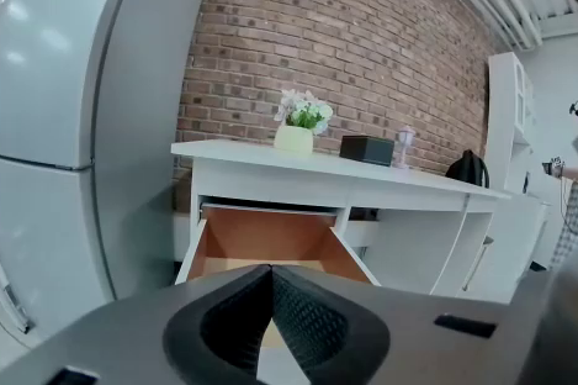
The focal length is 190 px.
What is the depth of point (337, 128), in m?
0.92
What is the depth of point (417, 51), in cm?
90.8
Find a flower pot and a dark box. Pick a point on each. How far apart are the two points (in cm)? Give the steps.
Flower pot: pixel (296, 140), depth ~ 56.4 cm
Dark box: pixel (366, 149), depth ~ 61.8 cm
Offset across the image ~ 25.7 cm
Depth offset = 61.8 - 56.4 = 5.4 cm
Total distance = sqrt(offset across the image**2 + depth offset**2) = sqrt(25.7**2 + 5.4**2) = 26.3 cm
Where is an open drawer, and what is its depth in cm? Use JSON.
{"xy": [270, 242], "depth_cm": 38.1}
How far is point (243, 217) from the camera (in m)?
0.35
